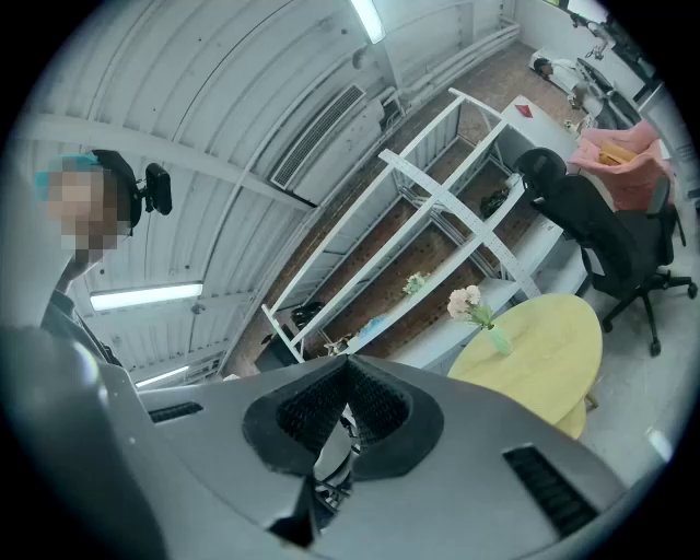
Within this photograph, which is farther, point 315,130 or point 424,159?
point 424,159

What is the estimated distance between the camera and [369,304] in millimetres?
1957

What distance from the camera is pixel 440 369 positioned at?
58.39 inches

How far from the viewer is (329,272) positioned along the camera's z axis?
2080 mm

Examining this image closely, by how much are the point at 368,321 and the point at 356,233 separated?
1.046 meters

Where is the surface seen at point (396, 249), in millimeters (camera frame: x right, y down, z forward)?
(482, -278, 1664)

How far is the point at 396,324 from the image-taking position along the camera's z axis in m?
1.836

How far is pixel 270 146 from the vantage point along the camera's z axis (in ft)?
4.260

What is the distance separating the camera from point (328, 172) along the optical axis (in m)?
1.662

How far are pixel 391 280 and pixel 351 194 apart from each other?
1.191 metres

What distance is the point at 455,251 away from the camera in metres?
1.330

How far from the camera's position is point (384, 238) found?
1834mm

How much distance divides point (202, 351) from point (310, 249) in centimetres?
384.1

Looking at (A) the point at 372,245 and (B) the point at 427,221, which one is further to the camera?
(A) the point at 372,245

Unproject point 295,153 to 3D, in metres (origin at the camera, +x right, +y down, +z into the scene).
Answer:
(-0.513, -1.169, 1.316)

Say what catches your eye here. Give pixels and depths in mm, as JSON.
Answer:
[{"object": "flowers", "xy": [468, 301], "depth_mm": 475}]

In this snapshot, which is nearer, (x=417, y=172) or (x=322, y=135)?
(x=417, y=172)

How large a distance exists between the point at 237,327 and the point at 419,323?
371.4 cm
